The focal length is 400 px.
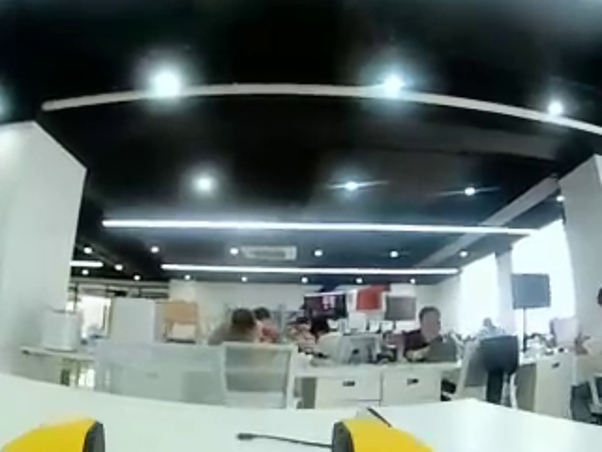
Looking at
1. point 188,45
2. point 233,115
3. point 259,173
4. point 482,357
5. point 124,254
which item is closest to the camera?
point 482,357

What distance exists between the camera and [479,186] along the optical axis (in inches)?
187.43

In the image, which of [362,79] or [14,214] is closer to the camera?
[14,214]

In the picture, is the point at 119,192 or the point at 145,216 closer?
the point at 119,192

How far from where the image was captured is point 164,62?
105.09 inches

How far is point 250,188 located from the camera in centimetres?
473.7

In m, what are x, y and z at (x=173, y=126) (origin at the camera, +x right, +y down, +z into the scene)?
(-1.142, -0.921, 3.423)

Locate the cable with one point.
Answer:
(285, 439)

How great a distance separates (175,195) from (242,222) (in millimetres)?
925

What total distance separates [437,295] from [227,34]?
5.01 metres

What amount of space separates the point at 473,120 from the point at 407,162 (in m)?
1.00

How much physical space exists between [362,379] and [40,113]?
10.423ft

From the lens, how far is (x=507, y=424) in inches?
25.62

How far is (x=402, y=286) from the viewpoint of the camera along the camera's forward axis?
602.2 centimetres

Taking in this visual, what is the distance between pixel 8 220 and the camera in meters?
2.22

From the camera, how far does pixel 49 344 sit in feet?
7.06

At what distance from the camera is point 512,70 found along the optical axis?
8.963 ft

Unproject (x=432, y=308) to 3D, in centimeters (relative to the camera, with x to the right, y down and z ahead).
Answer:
(126.5, 75.8, 357.0)
